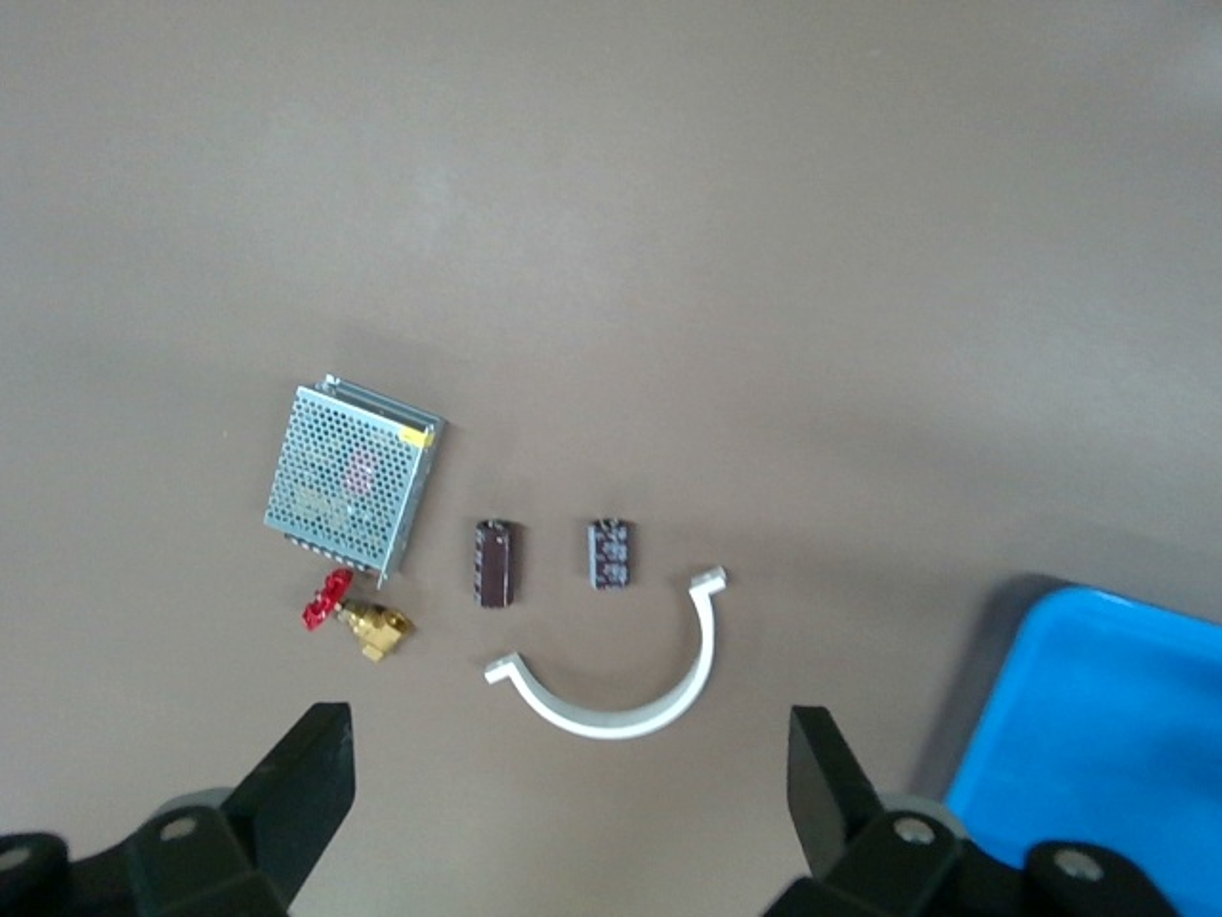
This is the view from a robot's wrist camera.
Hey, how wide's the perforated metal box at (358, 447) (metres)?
0.104 metres.
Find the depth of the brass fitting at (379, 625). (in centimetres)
57.1 centimetres.
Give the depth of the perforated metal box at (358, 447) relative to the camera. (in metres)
0.528 metres.
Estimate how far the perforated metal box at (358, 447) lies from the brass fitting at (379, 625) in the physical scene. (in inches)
5.6 inches.
